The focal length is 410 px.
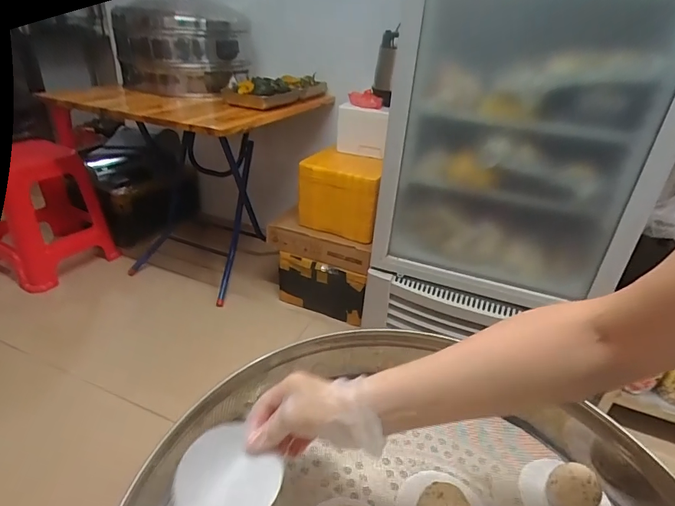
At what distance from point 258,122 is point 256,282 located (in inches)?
29.52

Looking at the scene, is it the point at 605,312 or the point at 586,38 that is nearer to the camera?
the point at 605,312

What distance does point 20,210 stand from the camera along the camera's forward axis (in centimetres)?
150.7

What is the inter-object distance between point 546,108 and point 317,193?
2.378ft

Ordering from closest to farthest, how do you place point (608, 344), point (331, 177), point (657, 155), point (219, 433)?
point (608, 344)
point (219, 433)
point (657, 155)
point (331, 177)

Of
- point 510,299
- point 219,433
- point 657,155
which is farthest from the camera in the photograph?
point 510,299

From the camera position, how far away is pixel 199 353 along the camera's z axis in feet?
4.804

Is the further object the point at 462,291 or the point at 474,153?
the point at 462,291

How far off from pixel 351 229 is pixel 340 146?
32.1 centimetres

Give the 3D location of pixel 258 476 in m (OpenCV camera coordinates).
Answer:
(-0.075, 0.213, 0.393)

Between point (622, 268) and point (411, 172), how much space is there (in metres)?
0.587

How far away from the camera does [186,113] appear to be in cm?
138.4

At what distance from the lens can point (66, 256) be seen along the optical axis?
1651 mm

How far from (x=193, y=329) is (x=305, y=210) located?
1.980 feet

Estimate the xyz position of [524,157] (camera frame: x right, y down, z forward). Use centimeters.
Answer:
(48.5, -24.8, 106.6)

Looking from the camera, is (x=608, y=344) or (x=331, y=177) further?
(x=331, y=177)

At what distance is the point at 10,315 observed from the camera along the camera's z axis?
1396 millimetres

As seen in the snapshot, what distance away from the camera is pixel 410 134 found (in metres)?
1.114

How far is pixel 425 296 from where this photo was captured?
125.4cm

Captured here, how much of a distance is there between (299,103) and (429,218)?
0.634 m

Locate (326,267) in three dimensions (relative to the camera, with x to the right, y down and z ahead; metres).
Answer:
(-0.039, 0.052, 1.474)

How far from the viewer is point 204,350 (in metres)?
1.475

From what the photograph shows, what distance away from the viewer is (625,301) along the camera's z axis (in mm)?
315
